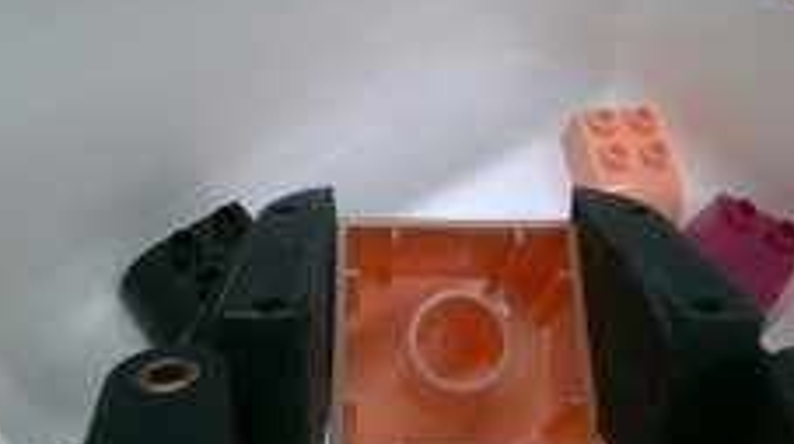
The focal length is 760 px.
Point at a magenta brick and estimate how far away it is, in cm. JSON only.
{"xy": [743, 249], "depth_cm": 25.1}
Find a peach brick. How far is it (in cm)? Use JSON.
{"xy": [627, 152], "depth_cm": 27.5}
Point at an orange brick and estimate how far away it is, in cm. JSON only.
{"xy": [463, 347], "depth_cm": 10.4}
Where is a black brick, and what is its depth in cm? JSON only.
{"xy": [180, 267], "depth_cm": 23.6}
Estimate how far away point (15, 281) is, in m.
0.211
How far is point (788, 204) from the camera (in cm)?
27.6
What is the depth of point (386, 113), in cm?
29.2
